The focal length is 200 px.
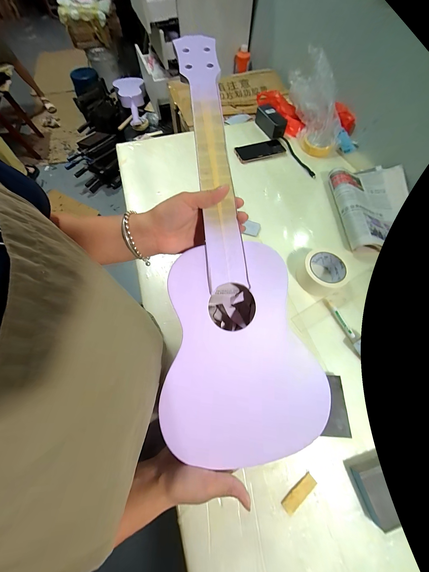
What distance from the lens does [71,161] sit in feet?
5.551

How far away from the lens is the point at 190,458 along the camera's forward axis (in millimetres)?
234

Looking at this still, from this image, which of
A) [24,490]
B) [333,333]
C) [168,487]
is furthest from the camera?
[333,333]

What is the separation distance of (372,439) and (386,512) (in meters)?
0.088

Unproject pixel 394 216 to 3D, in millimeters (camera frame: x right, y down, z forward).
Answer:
(484, -188, 537)

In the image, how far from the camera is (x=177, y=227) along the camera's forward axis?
9.45 inches

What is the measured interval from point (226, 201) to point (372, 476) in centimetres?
46.3

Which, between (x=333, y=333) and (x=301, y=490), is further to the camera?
(x=333, y=333)

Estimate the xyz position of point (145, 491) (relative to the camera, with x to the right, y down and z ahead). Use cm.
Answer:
(-7.7, 22.7, 22.1)

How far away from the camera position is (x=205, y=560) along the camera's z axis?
290mm

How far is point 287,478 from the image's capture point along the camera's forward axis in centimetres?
32.3

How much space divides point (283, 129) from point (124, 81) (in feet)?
4.500

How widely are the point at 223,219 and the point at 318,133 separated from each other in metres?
0.635

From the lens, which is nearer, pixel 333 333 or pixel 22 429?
pixel 22 429

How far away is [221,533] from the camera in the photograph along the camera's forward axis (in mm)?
303

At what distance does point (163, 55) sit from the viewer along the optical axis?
1.151 meters

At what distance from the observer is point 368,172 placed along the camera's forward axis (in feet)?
1.949

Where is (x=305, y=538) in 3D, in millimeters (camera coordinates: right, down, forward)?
(138, 382, 302)

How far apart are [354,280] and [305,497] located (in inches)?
16.76

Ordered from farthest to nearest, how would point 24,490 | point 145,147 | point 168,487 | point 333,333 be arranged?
point 145,147 → point 333,333 → point 168,487 → point 24,490

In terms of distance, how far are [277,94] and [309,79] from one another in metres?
0.131

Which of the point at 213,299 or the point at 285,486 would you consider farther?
the point at 285,486

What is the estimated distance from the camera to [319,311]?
1.445ft
